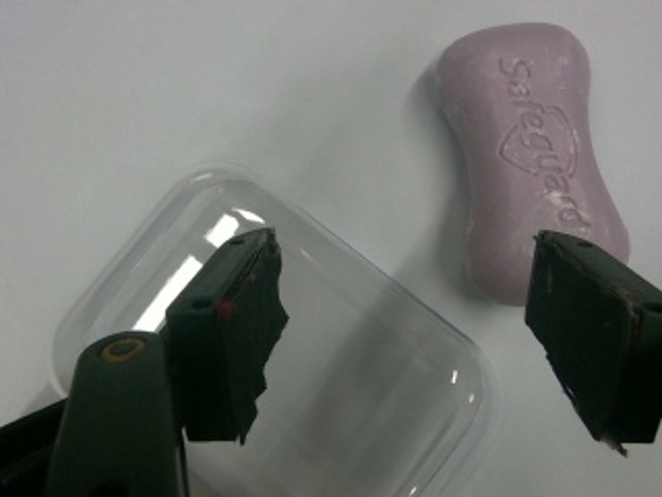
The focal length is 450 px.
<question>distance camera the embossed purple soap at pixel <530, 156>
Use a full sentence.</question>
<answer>The distance from the camera to the embossed purple soap at pixel <530, 156> comes out to 13 centimetres.</answer>
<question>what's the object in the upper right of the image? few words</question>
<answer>purple bar of soap</answer>
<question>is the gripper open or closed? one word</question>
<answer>Open</answer>
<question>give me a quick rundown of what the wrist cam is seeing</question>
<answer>A clear plastic tray or lid and a purple bar of Safeguard soap are lying on a plain pale surface. The soap is at the upper right and the clear plastic piece is at the lower left. Two dark gripper fingers with ragged inner edges come in from the left and right sides.</answer>
